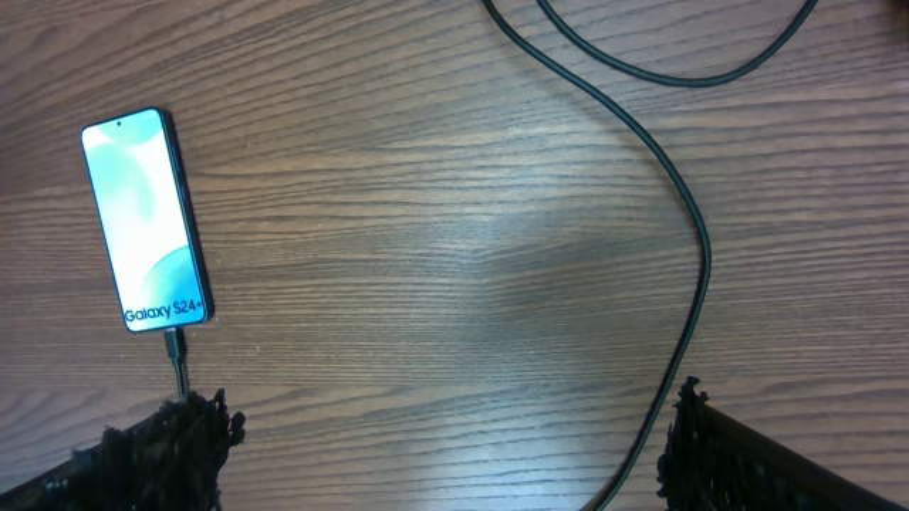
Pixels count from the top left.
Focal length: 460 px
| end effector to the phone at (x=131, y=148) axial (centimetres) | 26.0 |
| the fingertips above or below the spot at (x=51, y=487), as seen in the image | above |
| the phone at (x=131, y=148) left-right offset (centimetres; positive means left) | +23.4 |
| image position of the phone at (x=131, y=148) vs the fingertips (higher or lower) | higher |
